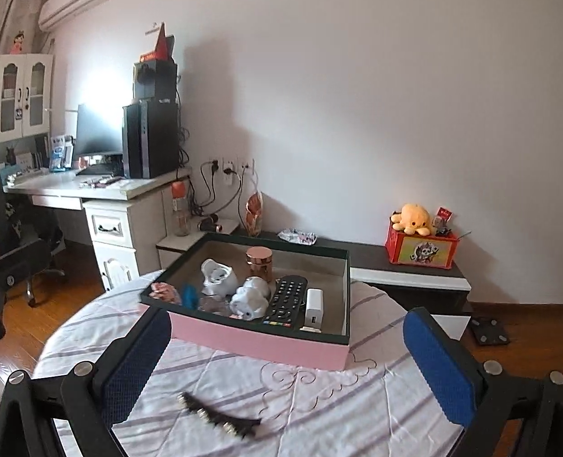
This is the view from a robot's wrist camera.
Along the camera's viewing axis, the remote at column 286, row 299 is 39 centimetres out.
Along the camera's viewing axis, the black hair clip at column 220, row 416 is 23 centimetres out.
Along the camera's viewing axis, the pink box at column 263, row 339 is 31 centimetres out.
